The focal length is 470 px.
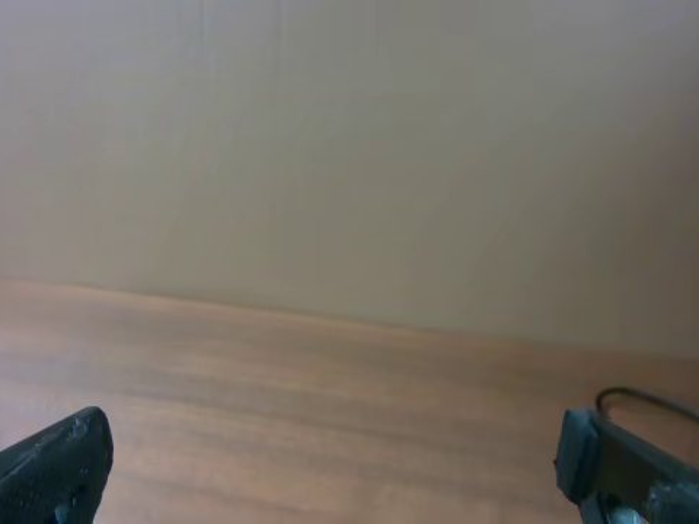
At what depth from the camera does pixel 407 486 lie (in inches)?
15.29

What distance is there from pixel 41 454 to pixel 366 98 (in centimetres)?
55.5

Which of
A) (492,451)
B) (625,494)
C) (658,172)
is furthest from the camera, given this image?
(658,172)

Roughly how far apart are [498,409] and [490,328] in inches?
6.57

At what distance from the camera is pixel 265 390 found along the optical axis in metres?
0.504

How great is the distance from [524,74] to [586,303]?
29.4cm

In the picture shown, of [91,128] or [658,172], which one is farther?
[91,128]

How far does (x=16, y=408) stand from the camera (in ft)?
1.484

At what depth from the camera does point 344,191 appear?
0.614 m

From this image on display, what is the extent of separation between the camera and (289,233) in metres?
0.646

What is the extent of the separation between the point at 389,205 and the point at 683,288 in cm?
37.4

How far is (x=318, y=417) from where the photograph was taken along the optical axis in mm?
466

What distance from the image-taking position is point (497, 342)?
24.56 inches

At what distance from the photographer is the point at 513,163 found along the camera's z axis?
1.866 feet

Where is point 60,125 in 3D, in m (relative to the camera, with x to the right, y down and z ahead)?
(-0.406, -0.192, 0.652)

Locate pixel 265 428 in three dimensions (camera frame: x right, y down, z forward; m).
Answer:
(-0.080, 0.158, 0.446)

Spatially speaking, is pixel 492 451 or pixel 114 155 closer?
pixel 492 451
